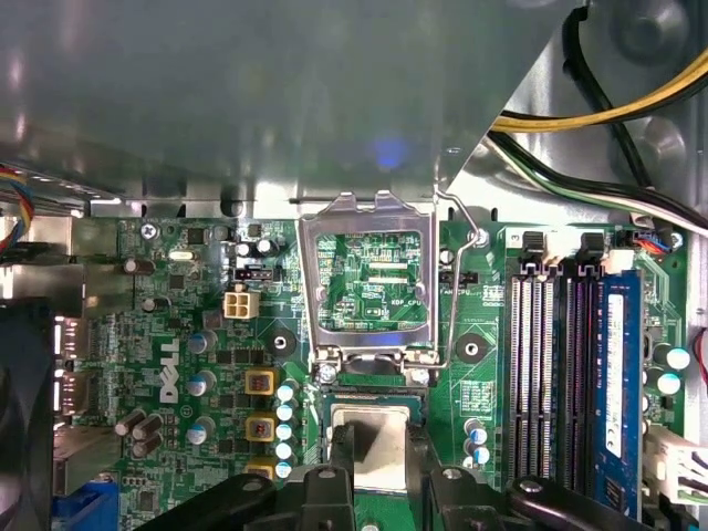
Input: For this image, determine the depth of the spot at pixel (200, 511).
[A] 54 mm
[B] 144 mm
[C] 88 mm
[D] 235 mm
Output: [C] 88 mm
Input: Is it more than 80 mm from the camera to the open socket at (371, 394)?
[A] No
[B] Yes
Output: [B] Yes
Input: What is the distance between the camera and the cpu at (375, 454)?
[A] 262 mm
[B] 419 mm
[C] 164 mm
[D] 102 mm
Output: [C] 164 mm
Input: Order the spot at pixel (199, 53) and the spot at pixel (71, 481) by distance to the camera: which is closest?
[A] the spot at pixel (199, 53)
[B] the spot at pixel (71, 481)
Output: [A] the spot at pixel (199, 53)
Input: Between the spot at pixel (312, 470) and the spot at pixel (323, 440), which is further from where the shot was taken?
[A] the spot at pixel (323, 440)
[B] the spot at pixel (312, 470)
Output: [A] the spot at pixel (323, 440)
